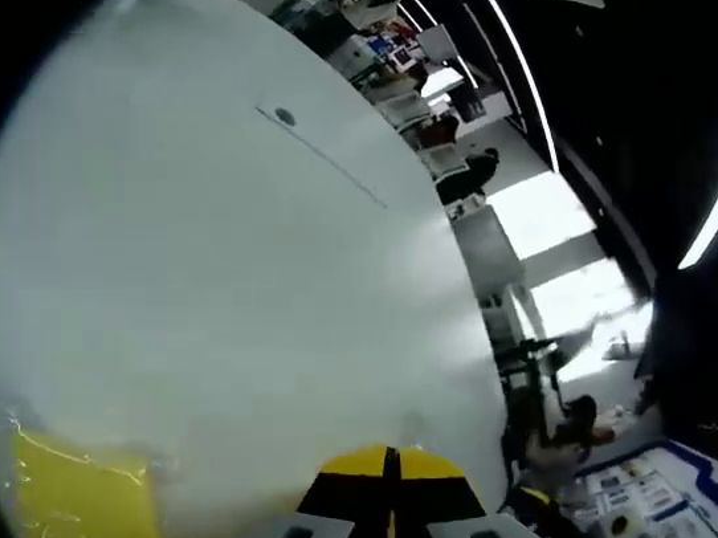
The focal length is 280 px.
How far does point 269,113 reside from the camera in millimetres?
332

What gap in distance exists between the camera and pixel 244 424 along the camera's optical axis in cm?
14.5

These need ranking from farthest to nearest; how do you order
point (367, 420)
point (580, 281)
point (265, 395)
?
point (580, 281), point (367, 420), point (265, 395)

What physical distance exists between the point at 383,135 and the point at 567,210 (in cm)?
505.5

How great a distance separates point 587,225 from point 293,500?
5564 mm

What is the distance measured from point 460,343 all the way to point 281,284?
39.7 centimetres

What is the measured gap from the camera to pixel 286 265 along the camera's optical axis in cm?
24.3

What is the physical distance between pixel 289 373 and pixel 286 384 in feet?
0.03

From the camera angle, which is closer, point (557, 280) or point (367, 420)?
point (367, 420)

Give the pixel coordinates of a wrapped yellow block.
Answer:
(80, 513)

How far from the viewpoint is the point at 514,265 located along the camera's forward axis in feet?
4.59

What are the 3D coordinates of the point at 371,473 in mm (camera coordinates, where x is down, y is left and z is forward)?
(67, -2, 75)

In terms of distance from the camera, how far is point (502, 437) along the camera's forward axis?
0.48m

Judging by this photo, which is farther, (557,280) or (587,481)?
(557,280)

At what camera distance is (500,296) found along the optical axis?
6.804 ft

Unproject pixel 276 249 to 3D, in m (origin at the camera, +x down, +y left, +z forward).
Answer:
(-0.019, 0.073, 0.243)

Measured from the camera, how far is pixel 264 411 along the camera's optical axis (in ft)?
0.53

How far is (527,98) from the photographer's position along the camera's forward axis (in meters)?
3.96
